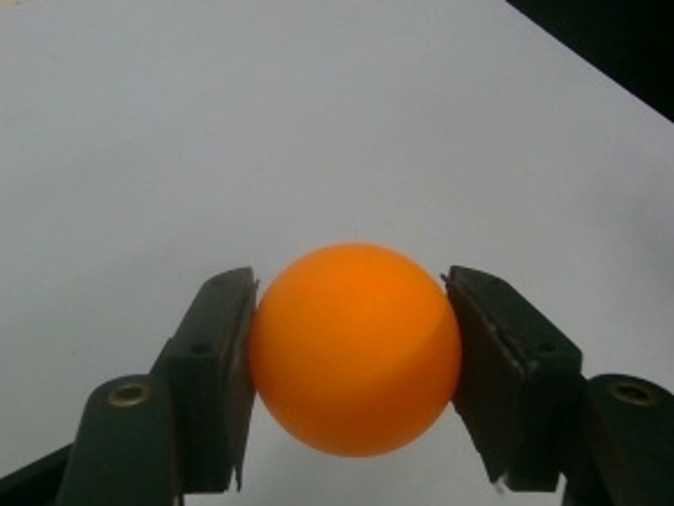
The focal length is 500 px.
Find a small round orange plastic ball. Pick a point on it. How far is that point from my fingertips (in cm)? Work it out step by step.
Where the fingertips would meet: at (348, 306), depth ≈ 11.2 cm
Small round orange plastic ball: at (354, 347), depth ≈ 6.9 cm
Forward = object depth − fingertip depth = 6.9 − 11.2 = -4.3 cm
Right of the fingertips ≈ -0.3 cm
Down from the fingertips ≈ 0.3 cm
Straight-line distance = √(forward² + right² + down²) = √((-4.3)² + (-0.3)² + 0.3²) = 4.3 cm
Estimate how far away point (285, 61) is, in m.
0.313
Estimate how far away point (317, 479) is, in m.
0.180
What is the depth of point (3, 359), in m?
0.171
